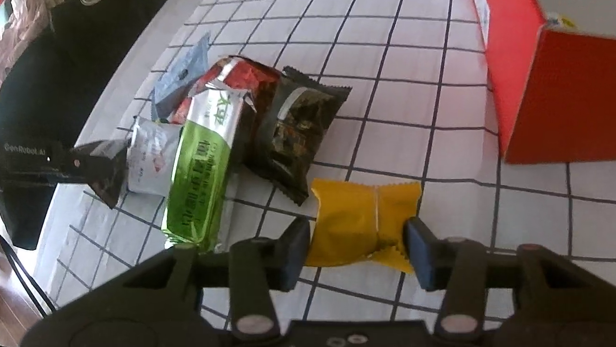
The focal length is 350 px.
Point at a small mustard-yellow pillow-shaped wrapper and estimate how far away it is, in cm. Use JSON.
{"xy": [359, 225], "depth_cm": 13.6}
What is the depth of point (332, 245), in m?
0.134
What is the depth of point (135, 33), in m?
0.615
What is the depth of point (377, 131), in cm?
23.2
